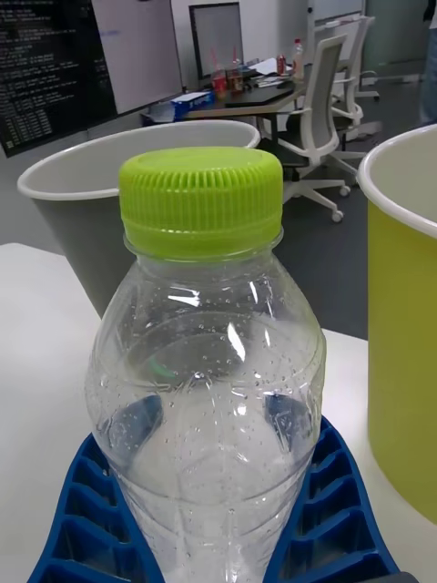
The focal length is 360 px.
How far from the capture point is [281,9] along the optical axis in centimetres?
301.0

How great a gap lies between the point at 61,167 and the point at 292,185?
2166 millimetres

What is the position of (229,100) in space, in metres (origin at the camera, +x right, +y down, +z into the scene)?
(0.080, -1.013, 1.859)

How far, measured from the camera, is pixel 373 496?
0.890ft

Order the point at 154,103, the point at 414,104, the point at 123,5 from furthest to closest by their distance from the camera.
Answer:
the point at 414,104 > the point at 154,103 > the point at 123,5

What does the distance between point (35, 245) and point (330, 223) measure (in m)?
1.646

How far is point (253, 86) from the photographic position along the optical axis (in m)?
2.160

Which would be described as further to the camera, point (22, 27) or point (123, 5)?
point (123, 5)

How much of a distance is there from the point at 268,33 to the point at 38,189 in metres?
3.362

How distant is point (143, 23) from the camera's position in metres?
1.653

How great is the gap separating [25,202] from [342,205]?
187.1 cm

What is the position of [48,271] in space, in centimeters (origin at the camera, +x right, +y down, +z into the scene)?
(-30.3, -4.3, 65.0)

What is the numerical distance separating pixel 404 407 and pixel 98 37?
180.1 cm

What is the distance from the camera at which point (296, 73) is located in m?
2.208

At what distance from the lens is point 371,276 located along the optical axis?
0.205 meters

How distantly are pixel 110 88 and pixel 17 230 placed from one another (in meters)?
0.763

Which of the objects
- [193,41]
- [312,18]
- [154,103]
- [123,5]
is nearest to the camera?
[123,5]

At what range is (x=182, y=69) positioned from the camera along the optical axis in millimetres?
2187

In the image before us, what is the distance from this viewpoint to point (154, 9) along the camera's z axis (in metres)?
1.692

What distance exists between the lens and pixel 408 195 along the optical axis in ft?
0.775

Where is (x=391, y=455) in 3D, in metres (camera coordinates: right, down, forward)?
(0.128, 0.117, 0.256)

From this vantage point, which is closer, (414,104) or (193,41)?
(193,41)

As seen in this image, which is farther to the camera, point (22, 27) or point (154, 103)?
point (154, 103)
